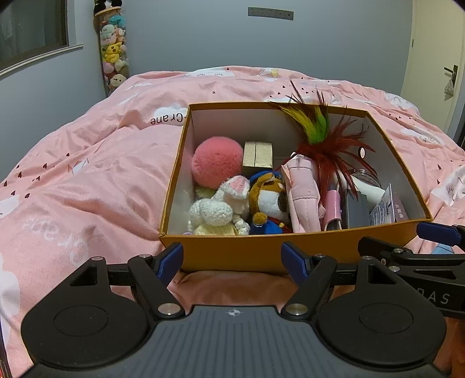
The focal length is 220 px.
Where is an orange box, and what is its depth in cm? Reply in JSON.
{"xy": [243, 122], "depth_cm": 30.8}
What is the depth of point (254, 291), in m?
0.224
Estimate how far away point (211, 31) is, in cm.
154.0
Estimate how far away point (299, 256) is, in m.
0.108
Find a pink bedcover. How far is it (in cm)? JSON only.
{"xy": [87, 192], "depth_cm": 19.2}
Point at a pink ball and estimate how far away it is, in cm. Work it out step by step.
Location: (217, 160)
Endpoints: (192, 159), (242, 165)
Span in the image = √((242 - 192)² + (165 - 159)²) = 50 px
Real span ≈ 7.0 cm
Depth = focal length · real span / span in the image = 220 · 7.0 / 50 = 30.8 cm
